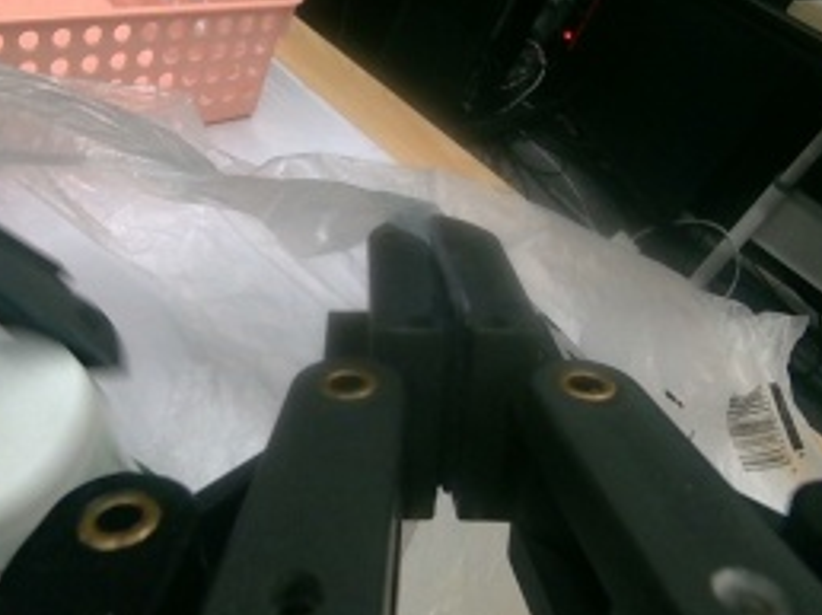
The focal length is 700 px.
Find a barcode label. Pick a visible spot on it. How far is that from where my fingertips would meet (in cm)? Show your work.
Where the fingertips would meet: pixel (426, 294), depth: about 11.2 cm
Barcode label: pixel (759, 438), depth: about 30.0 cm
Ahead = object depth - fingertip depth = 30.0 - 11.2 = 18.8 cm
Right of the fingertips: about 16.0 cm
Down from the fingertips: about 7.4 cm
Straight-line distance = sqrt(ahead^2 + right^2 + down^2) = sqrt(18.8^2 + 16.0^2 + 7.4^2) = 25.8 cm
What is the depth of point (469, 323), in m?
0.080
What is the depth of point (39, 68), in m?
0.319
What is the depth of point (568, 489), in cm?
6.2
